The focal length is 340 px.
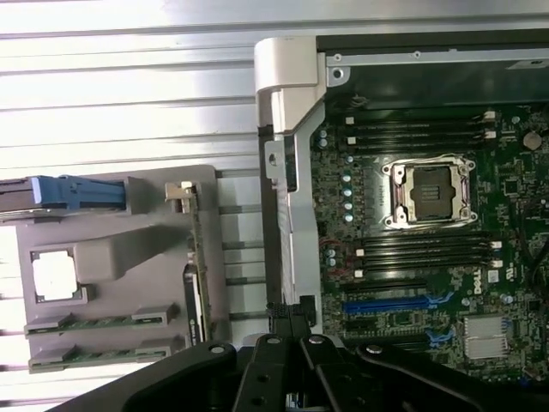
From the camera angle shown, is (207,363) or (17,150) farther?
(17,150)

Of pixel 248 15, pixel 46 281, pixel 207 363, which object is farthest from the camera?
pixel 248 15

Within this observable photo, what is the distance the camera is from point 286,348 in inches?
3.97

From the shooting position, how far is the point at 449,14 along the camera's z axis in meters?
0.371

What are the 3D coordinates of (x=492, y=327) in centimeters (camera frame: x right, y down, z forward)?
(23.6, 12.7, 36.1)

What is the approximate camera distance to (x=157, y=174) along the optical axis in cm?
36.3

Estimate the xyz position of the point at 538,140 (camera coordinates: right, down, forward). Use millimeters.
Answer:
(283, -75, 358)

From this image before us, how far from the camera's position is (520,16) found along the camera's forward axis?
1.226 ft

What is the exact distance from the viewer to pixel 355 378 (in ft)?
0.271

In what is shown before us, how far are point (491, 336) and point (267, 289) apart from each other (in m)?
0.247

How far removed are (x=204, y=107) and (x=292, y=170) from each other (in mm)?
194

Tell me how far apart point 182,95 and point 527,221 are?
0.402m

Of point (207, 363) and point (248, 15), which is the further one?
point (248, 15)

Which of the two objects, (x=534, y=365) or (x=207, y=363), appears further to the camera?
(x=534, y=365)

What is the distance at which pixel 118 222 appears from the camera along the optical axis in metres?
0.362

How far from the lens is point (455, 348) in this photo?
1.205ft

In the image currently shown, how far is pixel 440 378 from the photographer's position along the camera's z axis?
0.276ft

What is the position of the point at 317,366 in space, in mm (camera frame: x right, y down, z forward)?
(12, 42, 90)

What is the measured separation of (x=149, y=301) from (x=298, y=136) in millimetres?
254

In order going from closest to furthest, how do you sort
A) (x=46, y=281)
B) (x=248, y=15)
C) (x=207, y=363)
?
(x=207, y=363)
(x=46, y=281)
(x=248, y=15)

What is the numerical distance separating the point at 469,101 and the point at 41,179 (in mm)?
382

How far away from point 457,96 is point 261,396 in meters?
0.343

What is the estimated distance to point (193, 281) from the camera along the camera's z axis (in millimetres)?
294
